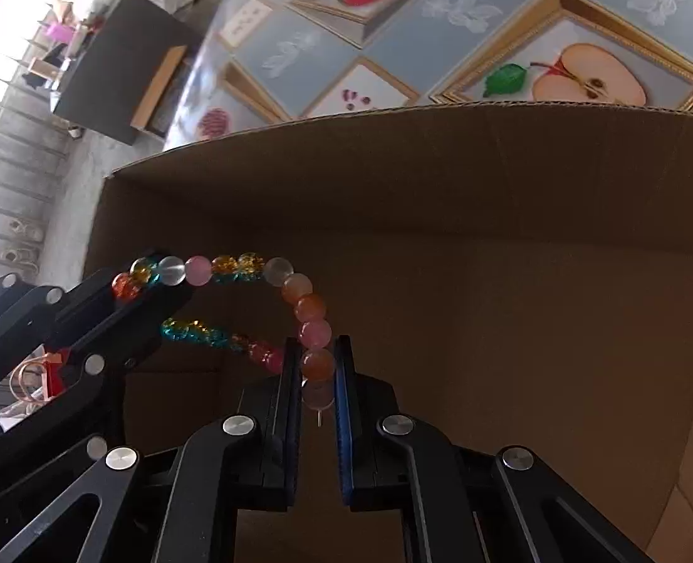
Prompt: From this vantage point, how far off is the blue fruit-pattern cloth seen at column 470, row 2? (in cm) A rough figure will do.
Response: 22 cm

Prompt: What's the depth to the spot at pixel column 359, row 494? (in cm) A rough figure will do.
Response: 7 cm

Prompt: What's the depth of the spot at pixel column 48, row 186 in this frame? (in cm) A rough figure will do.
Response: 189 cm

